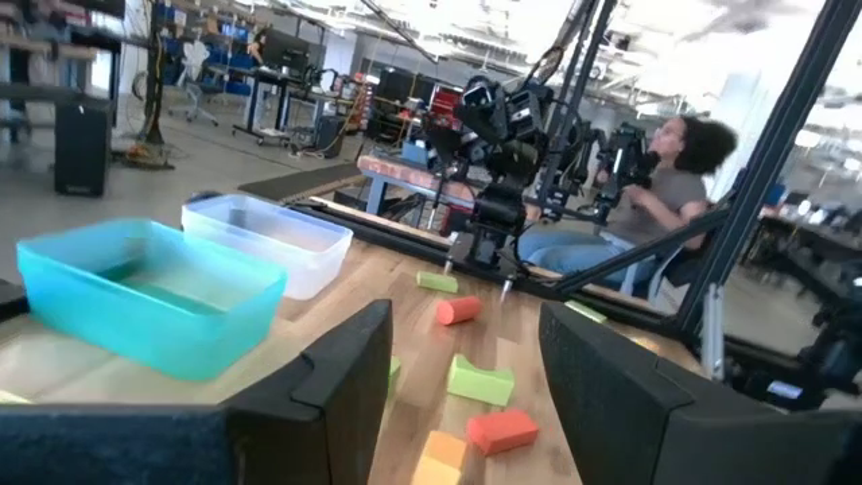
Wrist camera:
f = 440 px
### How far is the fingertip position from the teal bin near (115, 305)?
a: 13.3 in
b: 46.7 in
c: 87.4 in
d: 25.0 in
a: 13.3 in

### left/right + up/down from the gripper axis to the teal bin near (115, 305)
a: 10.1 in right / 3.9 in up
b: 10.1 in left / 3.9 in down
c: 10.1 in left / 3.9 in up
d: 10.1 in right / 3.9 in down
b: 10.1 in left / 3.9 in down

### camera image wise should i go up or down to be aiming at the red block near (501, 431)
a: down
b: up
a: down

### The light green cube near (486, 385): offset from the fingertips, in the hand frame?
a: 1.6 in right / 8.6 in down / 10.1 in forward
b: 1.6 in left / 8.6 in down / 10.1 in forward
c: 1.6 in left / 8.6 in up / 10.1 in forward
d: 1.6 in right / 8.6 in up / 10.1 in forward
a: 1.6 in right / 8.6 in down / 10.1 in forward

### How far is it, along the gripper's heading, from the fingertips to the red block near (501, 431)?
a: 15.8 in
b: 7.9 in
b: 7.9 in

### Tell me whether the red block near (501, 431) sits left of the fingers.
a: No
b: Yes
a: No

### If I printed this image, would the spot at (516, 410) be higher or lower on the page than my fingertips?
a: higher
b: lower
b: lower

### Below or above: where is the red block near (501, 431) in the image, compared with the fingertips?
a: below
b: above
a: below

